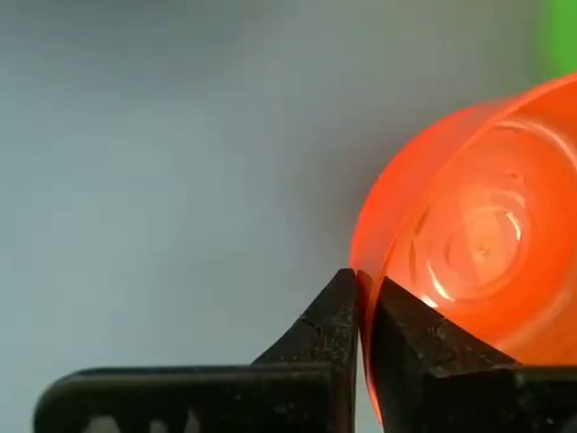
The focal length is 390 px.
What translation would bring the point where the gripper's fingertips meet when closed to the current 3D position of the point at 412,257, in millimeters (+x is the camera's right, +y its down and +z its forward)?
(23, -6, 25)

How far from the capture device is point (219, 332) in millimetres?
191

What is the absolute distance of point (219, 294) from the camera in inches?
7.26

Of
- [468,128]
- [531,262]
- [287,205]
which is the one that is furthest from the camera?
[287,205]

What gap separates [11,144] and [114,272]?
63 millimetres

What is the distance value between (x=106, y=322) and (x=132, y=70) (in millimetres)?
113

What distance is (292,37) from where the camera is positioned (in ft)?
0.490

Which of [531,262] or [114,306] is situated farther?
[114,306]

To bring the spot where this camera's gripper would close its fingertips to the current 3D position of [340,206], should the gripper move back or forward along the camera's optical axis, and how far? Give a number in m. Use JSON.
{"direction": "forward", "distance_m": 0.065}

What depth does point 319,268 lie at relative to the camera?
0.598 ft

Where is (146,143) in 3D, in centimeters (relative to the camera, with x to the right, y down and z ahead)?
(-5.6, -2.9, 16.1)

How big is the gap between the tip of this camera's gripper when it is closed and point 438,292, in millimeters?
46

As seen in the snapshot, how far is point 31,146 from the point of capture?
0.160m

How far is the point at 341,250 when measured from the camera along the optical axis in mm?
180

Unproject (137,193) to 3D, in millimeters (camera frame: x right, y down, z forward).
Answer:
(-62, -10, 167)

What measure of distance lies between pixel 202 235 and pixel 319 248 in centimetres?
5.2

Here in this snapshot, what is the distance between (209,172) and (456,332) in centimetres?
12.3

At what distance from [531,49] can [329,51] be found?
85 mm

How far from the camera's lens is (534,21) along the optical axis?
14.9cm

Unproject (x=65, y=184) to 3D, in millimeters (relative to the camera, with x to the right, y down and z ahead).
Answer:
(-90, -13, 165)

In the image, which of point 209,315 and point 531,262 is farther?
point 209,315

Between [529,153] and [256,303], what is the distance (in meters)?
0.131

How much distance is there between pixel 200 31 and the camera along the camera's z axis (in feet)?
0.485

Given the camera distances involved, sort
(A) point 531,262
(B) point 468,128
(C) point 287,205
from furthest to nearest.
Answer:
(C) point 287,205 > (A) point 531,262 > (B) point 468,128

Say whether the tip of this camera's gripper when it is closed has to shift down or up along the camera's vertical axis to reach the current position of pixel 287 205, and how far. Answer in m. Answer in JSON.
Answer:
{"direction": "up", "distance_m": 0.025}

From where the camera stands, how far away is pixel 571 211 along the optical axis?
0.132 metres

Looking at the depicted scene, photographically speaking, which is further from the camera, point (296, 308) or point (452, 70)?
point (296, 308)
